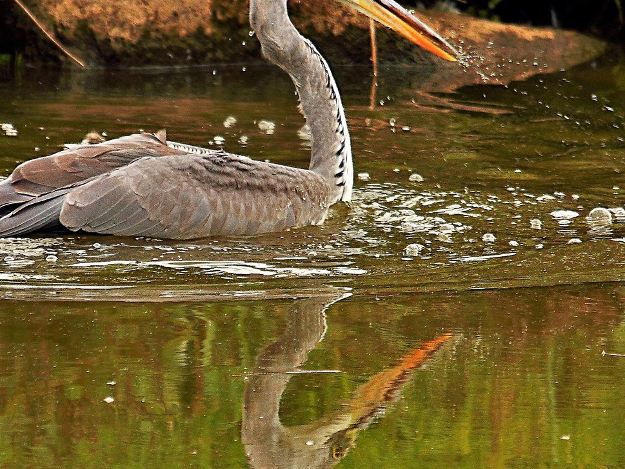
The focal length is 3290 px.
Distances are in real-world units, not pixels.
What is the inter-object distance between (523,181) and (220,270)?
3027mm

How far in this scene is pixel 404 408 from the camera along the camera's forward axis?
7800mm

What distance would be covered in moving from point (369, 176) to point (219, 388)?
17.6ft

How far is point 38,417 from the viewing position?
753 centimetres

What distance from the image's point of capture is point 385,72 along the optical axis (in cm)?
1943

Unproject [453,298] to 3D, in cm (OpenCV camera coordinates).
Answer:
(41, 19, 968)

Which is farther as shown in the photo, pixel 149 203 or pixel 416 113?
pixel 416 113

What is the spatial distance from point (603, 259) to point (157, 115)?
5501mm

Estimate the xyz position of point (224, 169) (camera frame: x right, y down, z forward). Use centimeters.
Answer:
(-30, -22, 1132)

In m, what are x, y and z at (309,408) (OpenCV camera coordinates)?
(-0.01, 0.41, 7.81)

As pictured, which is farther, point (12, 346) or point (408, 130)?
point (408, 130)

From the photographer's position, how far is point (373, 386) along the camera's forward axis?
8.10 m

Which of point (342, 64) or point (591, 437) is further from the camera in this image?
point (342, 64)

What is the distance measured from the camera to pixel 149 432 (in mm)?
7435

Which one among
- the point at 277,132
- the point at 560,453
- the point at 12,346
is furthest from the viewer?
the point at 277,132

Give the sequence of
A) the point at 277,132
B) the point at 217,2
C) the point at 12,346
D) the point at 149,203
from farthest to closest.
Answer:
the point at 217,2, the point at 277,132, the point at 149,203, the point at 12,346

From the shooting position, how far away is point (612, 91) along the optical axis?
698 inches

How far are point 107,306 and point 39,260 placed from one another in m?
1.15

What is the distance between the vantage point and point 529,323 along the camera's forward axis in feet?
30.1

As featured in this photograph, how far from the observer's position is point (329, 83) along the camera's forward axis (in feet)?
41.2

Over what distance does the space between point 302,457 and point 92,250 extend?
3774mm

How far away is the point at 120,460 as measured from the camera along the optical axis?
23.2 ft

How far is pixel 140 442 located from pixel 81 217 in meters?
3.67
